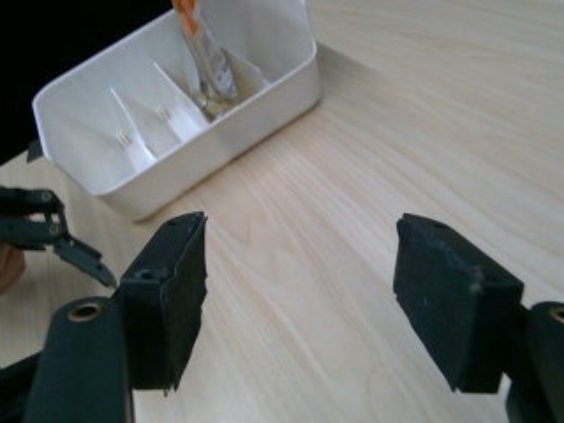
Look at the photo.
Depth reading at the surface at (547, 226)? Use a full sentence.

The surface at (547, 226) has a depth from the camera of 8.9 inches.

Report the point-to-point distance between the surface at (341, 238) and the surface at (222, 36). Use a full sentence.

As the crow flies, the surface at (341, 238) to the surface at (222, 36) is 10.6 inches.

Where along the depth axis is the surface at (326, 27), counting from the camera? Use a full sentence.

The range from the camera to the surface at (326, 27) is 17.4 inches.

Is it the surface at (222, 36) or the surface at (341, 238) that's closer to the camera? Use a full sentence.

In the depth comparison of the surface at (222, 36) and the surface at (341, 238), the closer one is the surface at (341, 238).

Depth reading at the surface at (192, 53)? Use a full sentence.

The depth at the surface at (192, 53) is 11.4 inches.

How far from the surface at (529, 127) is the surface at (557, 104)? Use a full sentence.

A string stretched from the surface at (557, 104) to the surface at (529, 127) would measure 1.1 inches.

